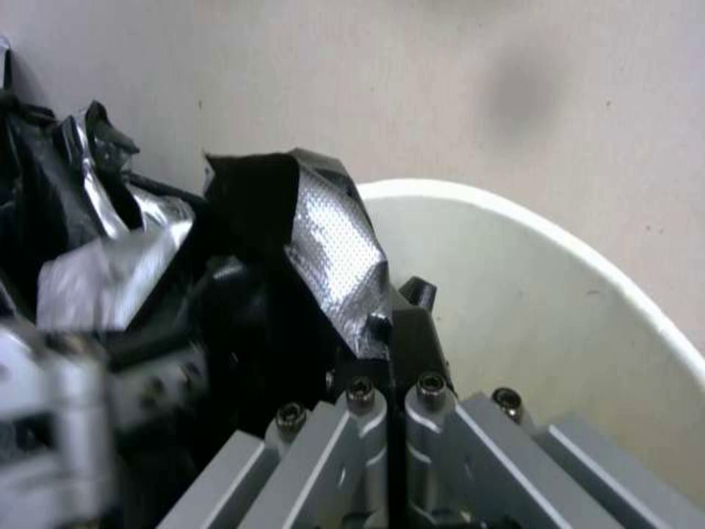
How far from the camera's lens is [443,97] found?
1.229 ft

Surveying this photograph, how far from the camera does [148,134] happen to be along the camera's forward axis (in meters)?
0.500

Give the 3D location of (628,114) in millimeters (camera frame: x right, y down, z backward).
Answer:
(266, -110, -339)

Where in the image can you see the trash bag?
[330,250]

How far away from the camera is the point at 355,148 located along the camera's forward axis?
434mm

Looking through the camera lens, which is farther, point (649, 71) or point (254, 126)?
point (254, 126)

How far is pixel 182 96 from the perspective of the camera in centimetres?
45.3

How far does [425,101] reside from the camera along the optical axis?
38.2 centimetres

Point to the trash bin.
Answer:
[559, 242]

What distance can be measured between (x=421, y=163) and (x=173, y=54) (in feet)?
1.016

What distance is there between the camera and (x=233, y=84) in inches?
16.79

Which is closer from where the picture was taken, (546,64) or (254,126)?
(546,64)

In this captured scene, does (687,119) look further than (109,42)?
No

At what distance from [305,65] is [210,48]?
11.5cm

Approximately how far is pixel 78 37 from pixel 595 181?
2.038ft

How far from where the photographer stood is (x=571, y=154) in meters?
0.372

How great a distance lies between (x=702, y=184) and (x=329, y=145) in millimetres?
393

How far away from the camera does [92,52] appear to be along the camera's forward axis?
0.447 m

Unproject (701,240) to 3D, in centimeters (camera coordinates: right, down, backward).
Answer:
(38.1, -2.2, -38.4)
